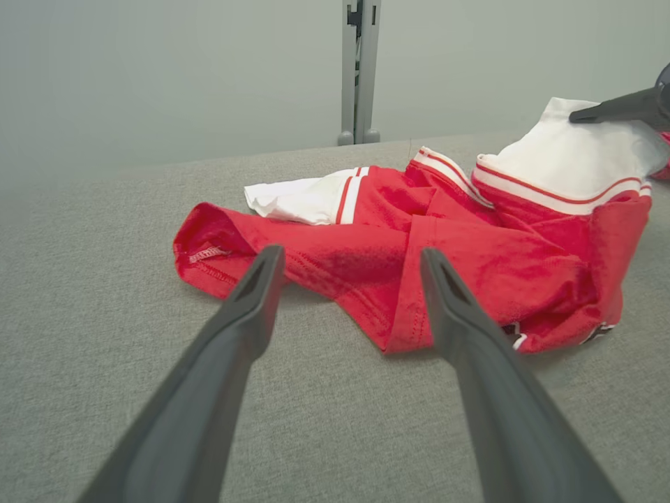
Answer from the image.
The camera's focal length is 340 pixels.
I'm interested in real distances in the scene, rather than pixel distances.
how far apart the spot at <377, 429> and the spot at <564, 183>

23.3 centimetres.

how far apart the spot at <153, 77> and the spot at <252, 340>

75.8 centimetres.

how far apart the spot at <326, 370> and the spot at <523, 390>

15.5 centimetres.

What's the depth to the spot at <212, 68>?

67.1 centimetres.

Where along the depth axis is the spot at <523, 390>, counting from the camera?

6.2 centimetres.

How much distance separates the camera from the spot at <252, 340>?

8.0 centimetres.

